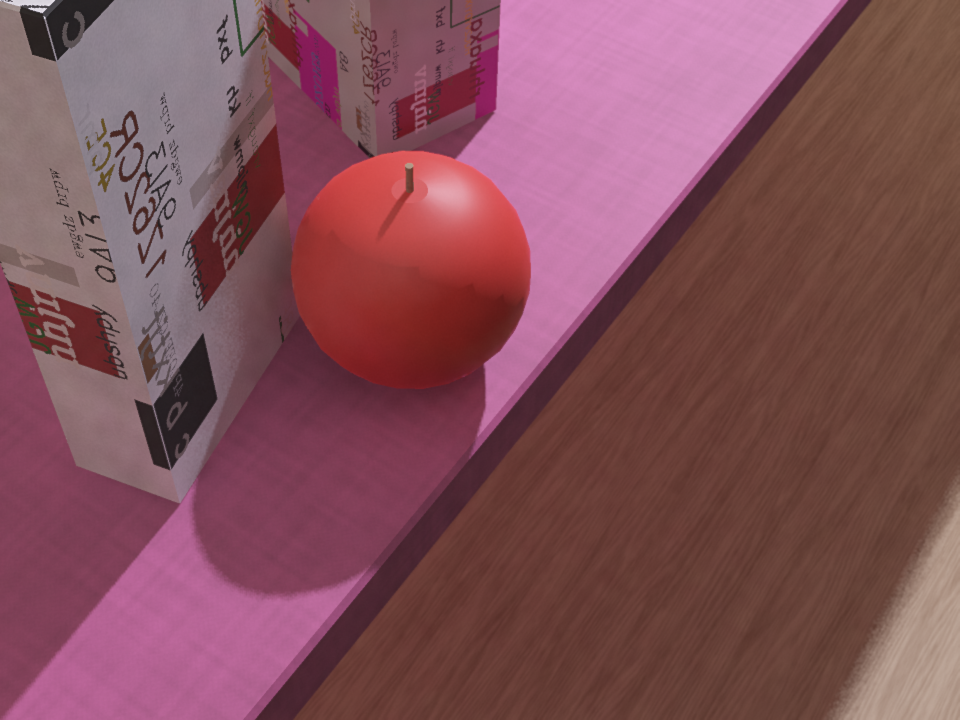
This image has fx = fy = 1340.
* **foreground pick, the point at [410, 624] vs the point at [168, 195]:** the point at [168, 195]
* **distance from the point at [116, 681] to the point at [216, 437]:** 8.5 cm
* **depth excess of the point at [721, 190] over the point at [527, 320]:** 119.5 cm
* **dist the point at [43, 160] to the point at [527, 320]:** 20.2 cm
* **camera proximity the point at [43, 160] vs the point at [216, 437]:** the point at [43, 160]
